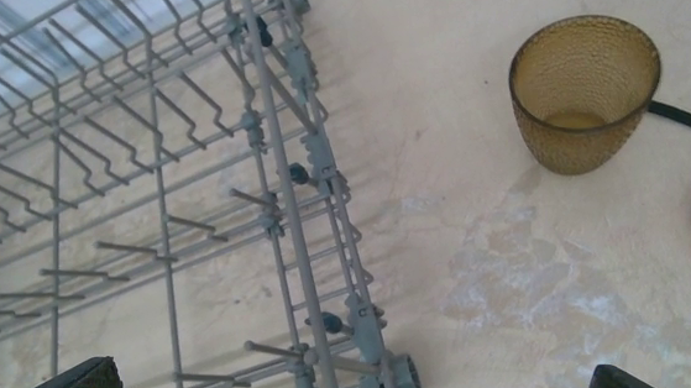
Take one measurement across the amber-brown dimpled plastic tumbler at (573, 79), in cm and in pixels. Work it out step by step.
Actual size ≈ 7.7 cm
Edge pixels: (530, 36), (630, 136)
Size in pixels = √((630 − 530)² + (136 − 36)²) = 141 px
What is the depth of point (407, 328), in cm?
31.9
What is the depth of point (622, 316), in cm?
28.0
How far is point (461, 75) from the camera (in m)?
0.372
